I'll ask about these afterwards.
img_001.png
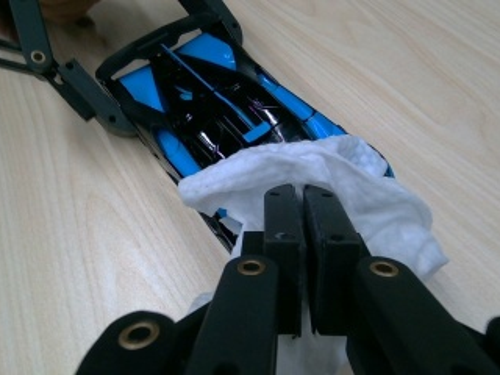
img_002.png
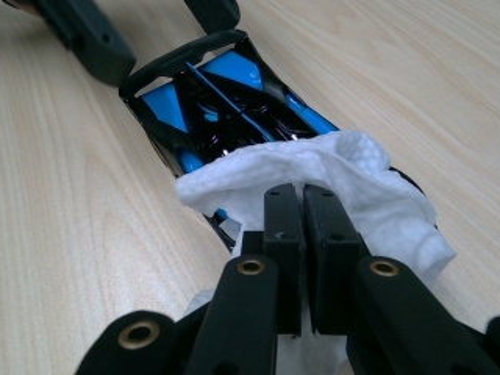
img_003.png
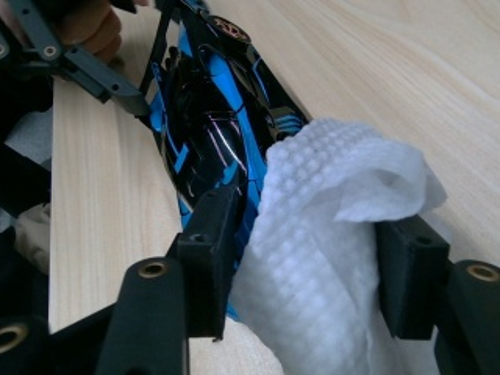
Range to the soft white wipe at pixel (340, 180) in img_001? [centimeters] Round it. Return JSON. {"estimate_cm": 9}
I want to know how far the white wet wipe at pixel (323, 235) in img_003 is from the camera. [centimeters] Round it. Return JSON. {"estimate_cm": 8}
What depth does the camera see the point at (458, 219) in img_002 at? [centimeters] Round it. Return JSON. {"estimate_cm": 14}
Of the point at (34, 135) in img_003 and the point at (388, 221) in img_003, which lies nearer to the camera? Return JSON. {"estimate": "point at (388, 221) in img_003"}
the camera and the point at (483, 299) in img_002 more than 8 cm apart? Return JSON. {"estimate": true}
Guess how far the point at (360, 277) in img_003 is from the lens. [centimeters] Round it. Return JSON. {"estimate_cm": 8}
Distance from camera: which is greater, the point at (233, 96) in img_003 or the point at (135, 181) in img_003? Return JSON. {"estimate": "point at (135, 181) in img_003"}
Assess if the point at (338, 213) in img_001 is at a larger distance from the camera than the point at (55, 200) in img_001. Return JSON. {"estimate": false}
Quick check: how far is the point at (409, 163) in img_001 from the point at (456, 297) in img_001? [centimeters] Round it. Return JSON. {"estimate_cm": 6}
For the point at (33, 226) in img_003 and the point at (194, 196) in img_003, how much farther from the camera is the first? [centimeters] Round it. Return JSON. {"estimate_cm": 21}
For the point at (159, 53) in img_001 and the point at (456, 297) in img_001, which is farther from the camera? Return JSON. {"estimate": "point at (159, 53) in img_001"}
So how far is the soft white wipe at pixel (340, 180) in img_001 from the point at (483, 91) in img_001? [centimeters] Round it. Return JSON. {"estimate_cm": 13}
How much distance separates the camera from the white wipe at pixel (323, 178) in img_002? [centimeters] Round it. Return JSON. {"estimate_cm": 9}
